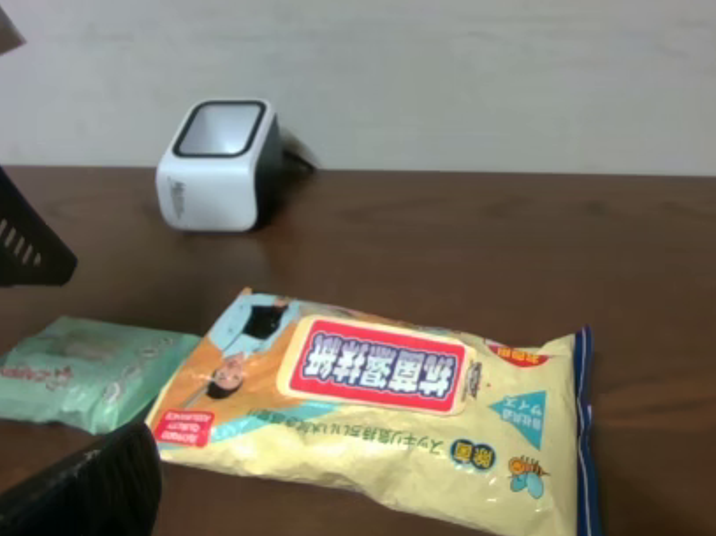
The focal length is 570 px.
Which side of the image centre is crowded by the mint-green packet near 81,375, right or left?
Left.
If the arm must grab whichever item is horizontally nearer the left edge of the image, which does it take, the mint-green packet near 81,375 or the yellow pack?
The mint-green packet.
